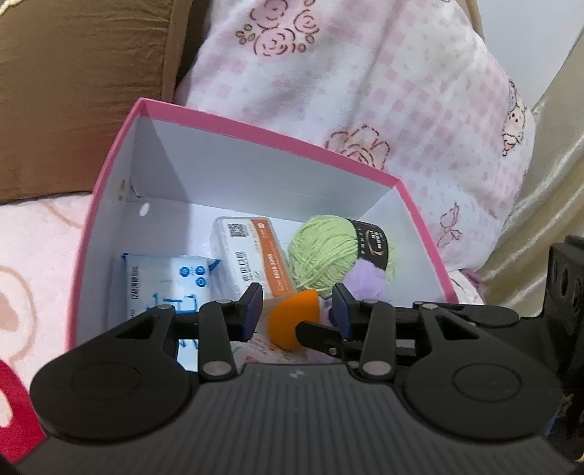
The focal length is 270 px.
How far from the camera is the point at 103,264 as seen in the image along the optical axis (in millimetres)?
143

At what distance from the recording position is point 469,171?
0.358 meters

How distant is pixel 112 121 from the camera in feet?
0.585

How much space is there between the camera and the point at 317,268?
0.239 metres

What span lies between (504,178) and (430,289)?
0.324m

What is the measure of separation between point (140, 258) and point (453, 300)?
0.907ft

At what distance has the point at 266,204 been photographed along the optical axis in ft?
0.959

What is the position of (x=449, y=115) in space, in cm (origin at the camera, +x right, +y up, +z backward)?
(20.2, 14.4, -29.5)

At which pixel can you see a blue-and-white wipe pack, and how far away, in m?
[164, 281], 0.184 m

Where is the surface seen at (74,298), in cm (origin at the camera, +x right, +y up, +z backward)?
(-9.0, -3.0, -8.1)

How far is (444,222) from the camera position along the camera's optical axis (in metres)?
0.374

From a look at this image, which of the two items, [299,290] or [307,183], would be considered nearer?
[299,290]

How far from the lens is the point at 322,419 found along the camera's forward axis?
44 millimetres

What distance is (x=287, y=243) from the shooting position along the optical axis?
1.001ft

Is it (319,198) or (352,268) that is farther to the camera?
(319,198)

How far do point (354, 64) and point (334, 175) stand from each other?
118 millimetres

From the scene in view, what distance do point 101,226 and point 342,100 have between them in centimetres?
23.8

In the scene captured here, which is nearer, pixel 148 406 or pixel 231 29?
pixel 148 406

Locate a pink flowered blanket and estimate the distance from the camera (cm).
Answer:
[365,73], 24.2 cm
